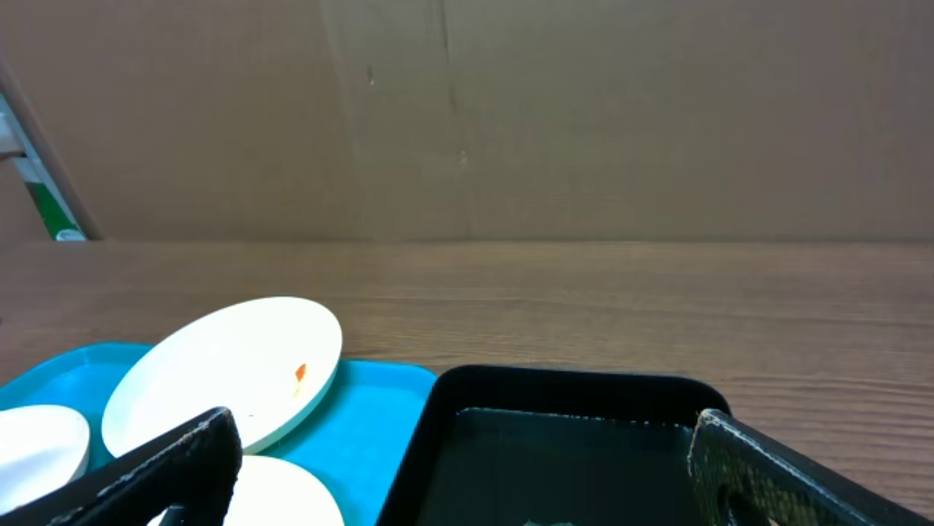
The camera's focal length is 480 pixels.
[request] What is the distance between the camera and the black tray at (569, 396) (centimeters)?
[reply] 32.9 cm
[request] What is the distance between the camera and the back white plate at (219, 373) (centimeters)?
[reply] 41.5 cm
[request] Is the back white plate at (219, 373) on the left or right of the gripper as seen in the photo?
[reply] left
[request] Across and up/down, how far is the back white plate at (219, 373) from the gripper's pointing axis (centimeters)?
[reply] left by 21.6 cm, then down by 19.1 cm
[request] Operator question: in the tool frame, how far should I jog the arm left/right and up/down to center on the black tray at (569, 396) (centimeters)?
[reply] right by 7.3 cm, then down by 15.1 cm
